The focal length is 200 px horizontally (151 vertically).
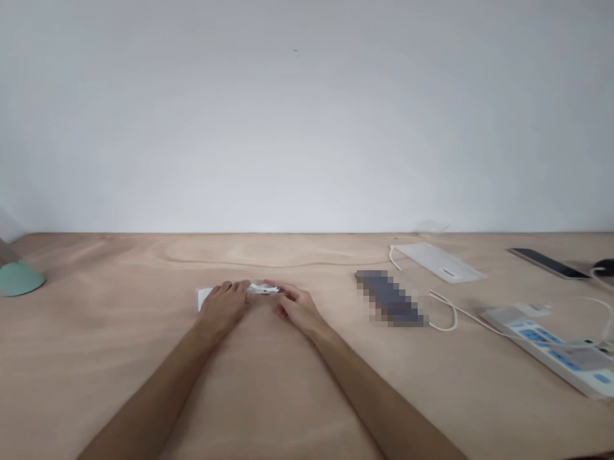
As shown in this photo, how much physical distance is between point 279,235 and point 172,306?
42.5cm

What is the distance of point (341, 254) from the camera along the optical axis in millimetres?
653

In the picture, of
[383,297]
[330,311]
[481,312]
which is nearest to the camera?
[330,311]

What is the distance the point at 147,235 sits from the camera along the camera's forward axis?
563 mm

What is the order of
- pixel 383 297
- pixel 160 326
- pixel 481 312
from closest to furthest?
pixel 160 326, pixel 383 297, pixel 481 312

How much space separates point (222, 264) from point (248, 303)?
0.168 m

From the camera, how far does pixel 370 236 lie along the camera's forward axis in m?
0.823

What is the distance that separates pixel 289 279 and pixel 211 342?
245 millimetres

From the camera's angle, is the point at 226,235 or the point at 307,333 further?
the point at 226,235

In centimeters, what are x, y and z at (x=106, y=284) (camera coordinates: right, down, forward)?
(-43.8, 16.2, 35.7)

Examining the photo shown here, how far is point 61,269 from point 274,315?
531 millimetres

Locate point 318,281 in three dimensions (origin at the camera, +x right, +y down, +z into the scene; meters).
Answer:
(0.022, 0.170, 0.516)

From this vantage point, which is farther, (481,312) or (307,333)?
(481,312)

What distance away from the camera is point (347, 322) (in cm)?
41.9

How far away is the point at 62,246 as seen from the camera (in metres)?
0.436

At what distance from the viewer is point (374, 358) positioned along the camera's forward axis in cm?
36.2

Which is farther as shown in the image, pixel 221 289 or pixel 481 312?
pixel 481 312

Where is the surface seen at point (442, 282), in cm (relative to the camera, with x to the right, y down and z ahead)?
(33.6, 18.1, 61.2)

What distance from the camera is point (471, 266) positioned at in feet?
2.388

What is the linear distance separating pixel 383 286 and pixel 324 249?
211mm

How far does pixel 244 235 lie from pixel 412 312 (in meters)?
0.506

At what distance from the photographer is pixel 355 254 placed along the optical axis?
2.193ft

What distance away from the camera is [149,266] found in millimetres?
440
